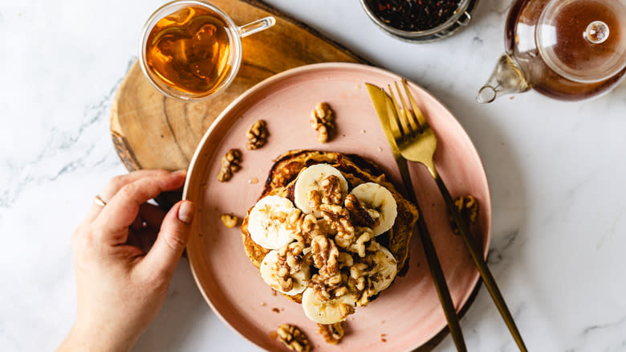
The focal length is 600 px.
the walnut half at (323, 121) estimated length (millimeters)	29
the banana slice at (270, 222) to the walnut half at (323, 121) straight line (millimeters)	94
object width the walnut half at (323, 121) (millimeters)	17
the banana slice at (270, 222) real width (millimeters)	35
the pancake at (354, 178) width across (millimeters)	111
